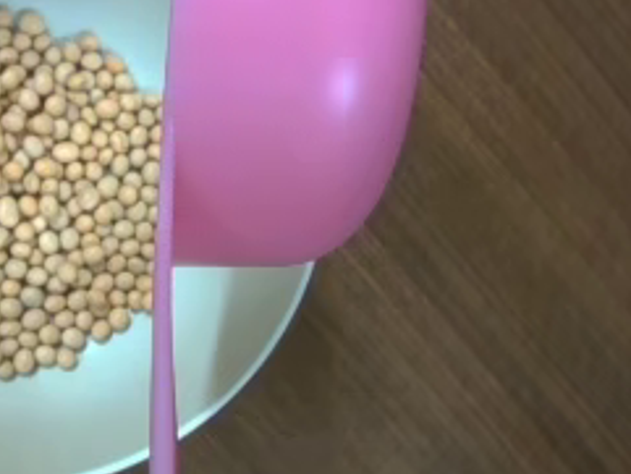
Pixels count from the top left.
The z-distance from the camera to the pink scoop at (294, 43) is 10.5 cm.
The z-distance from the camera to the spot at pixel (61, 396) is 24.2 cm.
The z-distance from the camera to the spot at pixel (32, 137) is 24.7 cm.
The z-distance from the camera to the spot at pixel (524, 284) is 37.3 cm.
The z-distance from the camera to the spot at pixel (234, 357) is 22.3 cm.
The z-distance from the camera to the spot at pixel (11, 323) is 24.5 cm.
